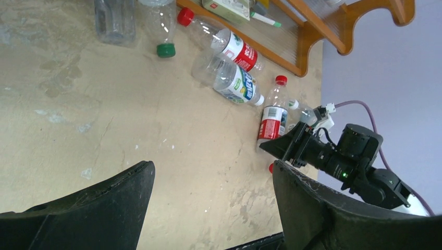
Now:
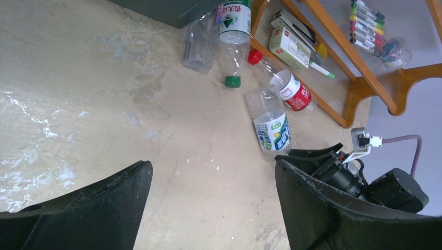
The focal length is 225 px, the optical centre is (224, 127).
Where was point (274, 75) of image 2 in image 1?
[214, 37]
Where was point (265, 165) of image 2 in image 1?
[225, 132]
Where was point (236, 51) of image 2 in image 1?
[160, 13]
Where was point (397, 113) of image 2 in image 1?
[346, 52]
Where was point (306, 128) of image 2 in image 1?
[261, 85]
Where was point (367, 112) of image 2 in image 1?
[321, 56]
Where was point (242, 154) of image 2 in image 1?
[197, 127]
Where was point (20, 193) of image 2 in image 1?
out of view
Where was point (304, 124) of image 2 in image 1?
[258, 81]
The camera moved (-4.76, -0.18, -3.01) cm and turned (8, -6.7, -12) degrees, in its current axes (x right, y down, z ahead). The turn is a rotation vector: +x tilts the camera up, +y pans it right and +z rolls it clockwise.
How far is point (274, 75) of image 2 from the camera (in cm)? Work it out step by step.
Match in image 1: (214, 37)
Lens distortion: small
Without the rotation = (214, 37) rotated by (-8, 6.7, 12) degrees = (255, 74)
Parallax in x = 255 − 274 = -19 px
Pixels from centre = 255 − 224 = 31 px
Depth = (focal length × move right − pixels from centre × move ahead) ÷ parallax = (225 × (-4.76) − 31 × (-3.01)) ÷ (-19) = (-1071 − (-93.31)) ÷ (-19) = -977.69 ÷ (-19) = 51.5 cm
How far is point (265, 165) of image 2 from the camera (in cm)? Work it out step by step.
Match in image 1: (225, 132)
Lens distortion: small
Without the rotation = (225, 132) rotated by (-8, 6.7, 12) degrees = (247, 167)
Parallax in x = 247 − 265 = -18 px
Pixels from centre = 247 − 224 = 23 px
Depth = (focal length × move right − pixels from centre × move ahead) ÷ parallax = (225 × (-4.76) − 23 × (-3.01)) ÷ (-18) = (-1071 − (-69.23)) ÷ (-18) = -1001.77 ÷ (-18) = 55.7 cm
